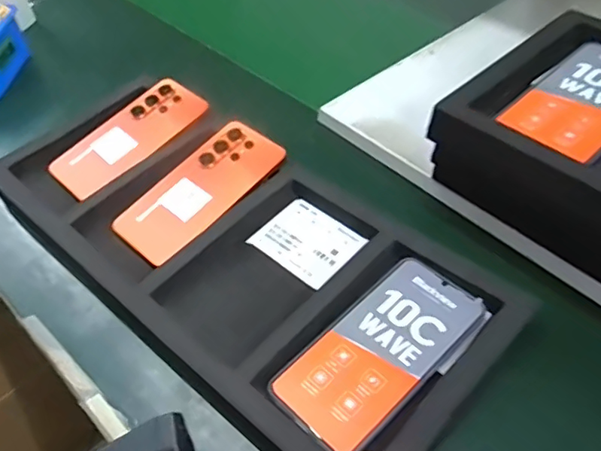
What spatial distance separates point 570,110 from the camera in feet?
1.517

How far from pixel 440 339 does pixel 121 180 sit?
13.01 inches

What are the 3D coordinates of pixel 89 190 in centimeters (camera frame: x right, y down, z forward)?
(-21.0, -3.5, 50.4)

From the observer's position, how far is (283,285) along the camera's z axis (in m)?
0.456

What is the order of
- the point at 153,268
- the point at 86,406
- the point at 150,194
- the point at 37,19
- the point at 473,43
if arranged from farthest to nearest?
the point at 37,19
the point at 473,43
the point at 150,194
the point at 153,268
the point at 86,406

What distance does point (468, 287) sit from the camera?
442 millimetres

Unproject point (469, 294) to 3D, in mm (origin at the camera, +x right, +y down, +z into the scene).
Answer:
(133, 56, 438)

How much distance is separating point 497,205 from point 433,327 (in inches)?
5.43

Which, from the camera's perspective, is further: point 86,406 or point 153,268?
point 153,268

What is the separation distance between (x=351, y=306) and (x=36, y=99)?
1.727ft

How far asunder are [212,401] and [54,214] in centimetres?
24.6

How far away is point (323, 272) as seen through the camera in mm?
466

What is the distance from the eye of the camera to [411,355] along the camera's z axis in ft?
1.325

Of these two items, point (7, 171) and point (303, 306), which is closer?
point (303, 306)

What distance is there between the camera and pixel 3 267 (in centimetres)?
47.8

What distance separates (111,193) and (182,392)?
8.48 inches

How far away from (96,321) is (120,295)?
40 mm

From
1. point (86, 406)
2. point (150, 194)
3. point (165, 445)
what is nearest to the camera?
point (165, 445)

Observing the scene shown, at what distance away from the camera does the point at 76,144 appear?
1.811 feet

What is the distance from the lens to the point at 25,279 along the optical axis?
468mm

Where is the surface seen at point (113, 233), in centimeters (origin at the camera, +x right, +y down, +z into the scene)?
(-17.5, 0.7, 47.4)

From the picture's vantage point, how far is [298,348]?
0.406 metres

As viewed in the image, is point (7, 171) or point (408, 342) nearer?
point (408, 342)
